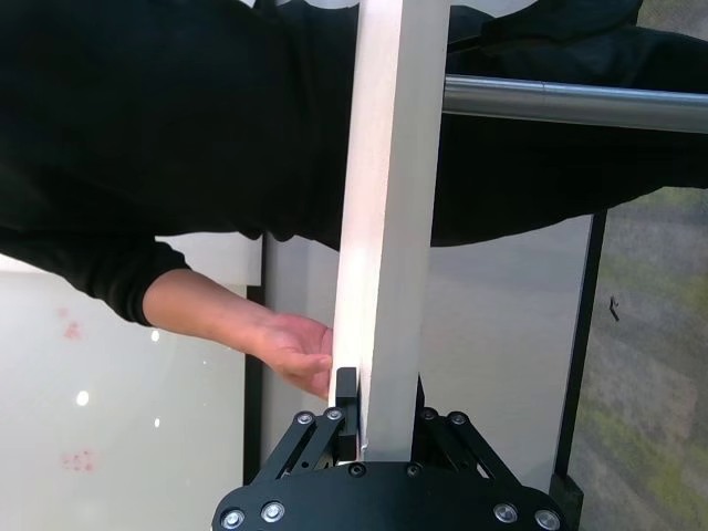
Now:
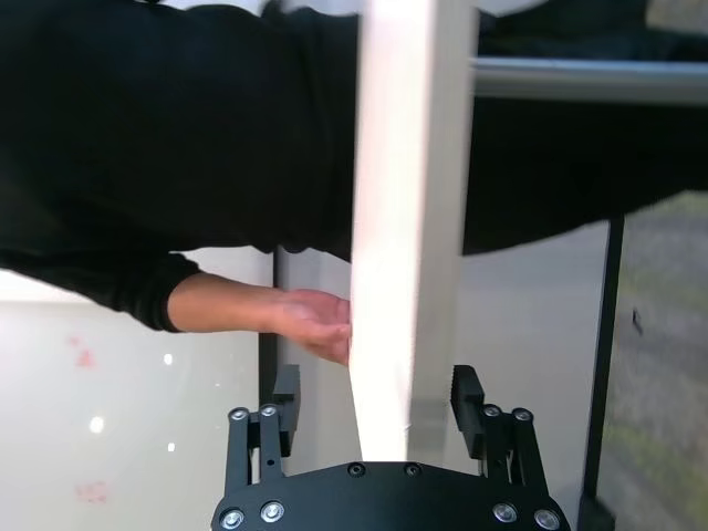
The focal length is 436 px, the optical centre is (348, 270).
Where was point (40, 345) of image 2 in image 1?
[27, 317]
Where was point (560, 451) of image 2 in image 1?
[535, 432]
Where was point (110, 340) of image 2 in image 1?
[98, 313]
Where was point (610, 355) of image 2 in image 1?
[587, 341]
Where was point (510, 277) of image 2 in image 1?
[494, 262]
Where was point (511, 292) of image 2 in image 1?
[495, 277]
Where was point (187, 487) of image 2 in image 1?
[173, 459]
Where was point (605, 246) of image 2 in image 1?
[587, 235]
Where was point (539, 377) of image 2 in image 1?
[518, 361]
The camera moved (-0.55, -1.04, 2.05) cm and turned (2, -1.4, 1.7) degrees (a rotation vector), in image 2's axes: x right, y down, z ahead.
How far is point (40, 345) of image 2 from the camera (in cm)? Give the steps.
In image 1: (27, 317)
Lens distortion: small
Corrected for the turn = (27, 317) rotated by (-2, 1.4, -1.7) degrees = (43, 341)
Parallax in y = 341 - 345 = -4 px, too small to triangulate
Estimated depth ≈ 120.2 cm
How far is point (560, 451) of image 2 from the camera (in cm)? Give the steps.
In image 1: (535, 432)
Lens distortion: small
Corrected for the turn = (535, 432) rotated by (-2, 1.4, -1.7) degrees = (556, 446)
Parallax in y = 446 - 451 = -5 px, too small to triangulate
Estimated depth ≈ 133.4 cm
